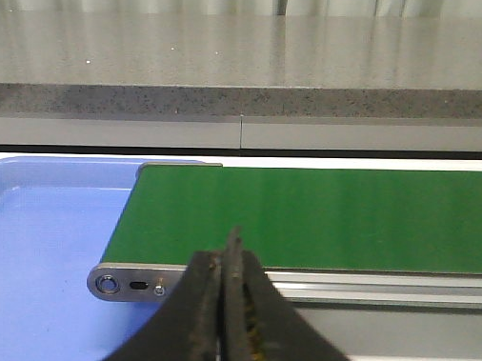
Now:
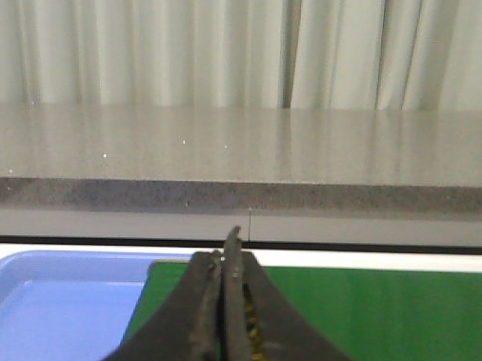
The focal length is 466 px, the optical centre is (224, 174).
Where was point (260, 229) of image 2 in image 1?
[252, 135]
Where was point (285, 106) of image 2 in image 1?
[279, 13]
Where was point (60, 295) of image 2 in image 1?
[48, 200]
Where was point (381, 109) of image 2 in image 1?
[380, 16]
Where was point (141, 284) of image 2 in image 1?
[128, 189]
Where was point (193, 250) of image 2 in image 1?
[184, 159]
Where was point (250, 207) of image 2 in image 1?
[241, 113]
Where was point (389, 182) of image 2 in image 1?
[385, 85]
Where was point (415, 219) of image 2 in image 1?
[410, 124]
